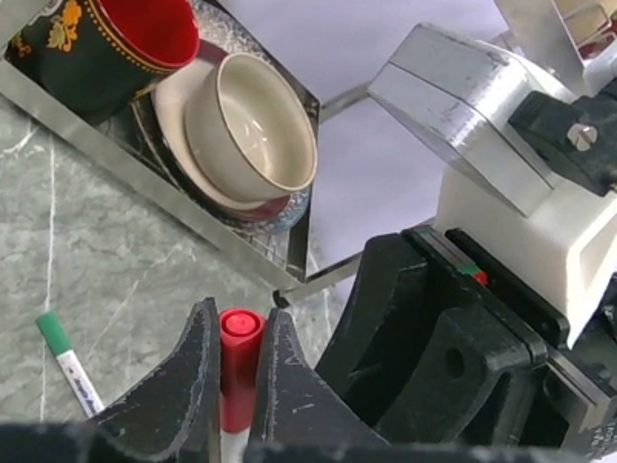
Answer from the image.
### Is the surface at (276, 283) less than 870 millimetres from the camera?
Yep

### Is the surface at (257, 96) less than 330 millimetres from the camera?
Nope

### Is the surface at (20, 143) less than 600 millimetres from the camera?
Yep

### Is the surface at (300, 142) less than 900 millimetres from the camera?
Yep

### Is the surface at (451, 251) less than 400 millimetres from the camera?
Yep

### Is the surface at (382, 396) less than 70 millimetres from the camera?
Nope

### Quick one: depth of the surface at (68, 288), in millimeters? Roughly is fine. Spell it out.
Four hundred forty-five millimetres

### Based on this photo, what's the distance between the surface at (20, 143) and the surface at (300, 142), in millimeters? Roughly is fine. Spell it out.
Two hundred seventy-nine millimetres

